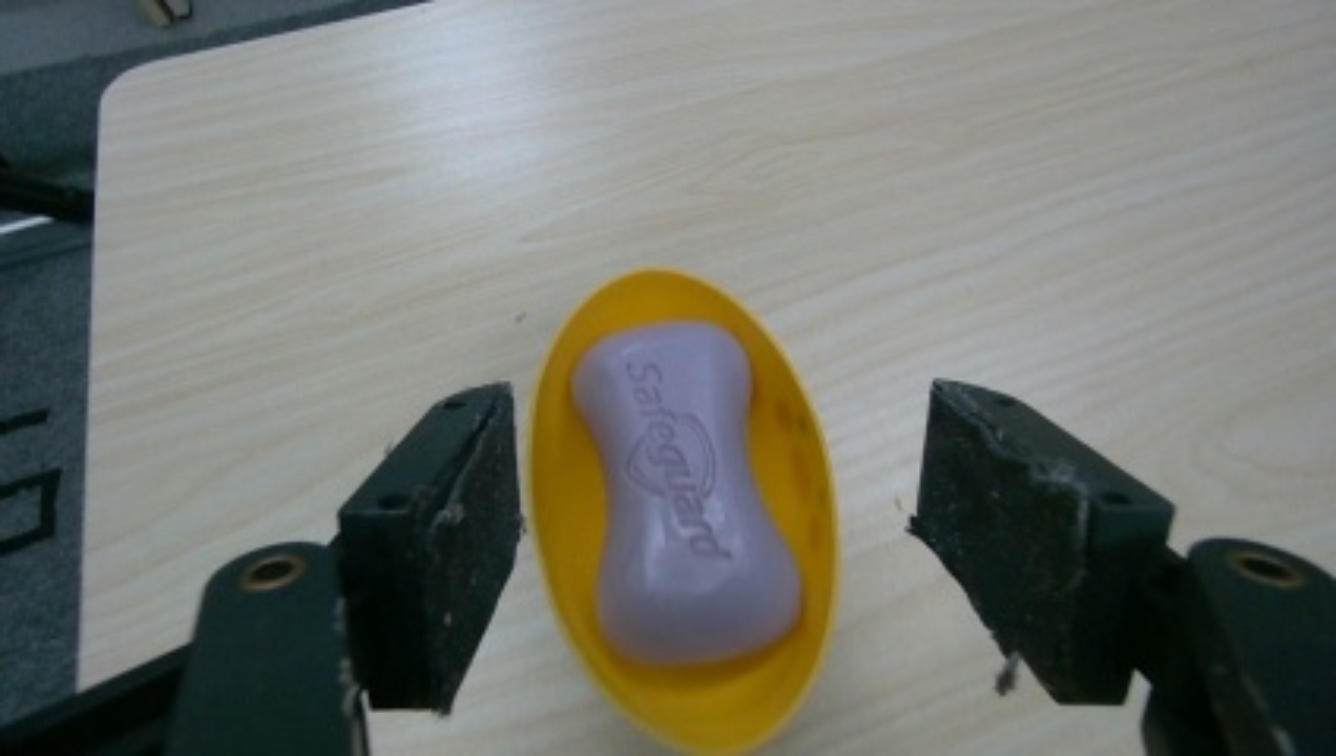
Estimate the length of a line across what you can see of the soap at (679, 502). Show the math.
Real size ~ 8.6 cm
Edge pixels: (645, 329), (711, 660)
Apparent size = sqrt((711 - 645)**2 + (660 - 329)**2) = 338 px
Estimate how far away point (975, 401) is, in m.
0.095
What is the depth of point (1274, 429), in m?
0.239
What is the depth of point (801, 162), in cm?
29.6
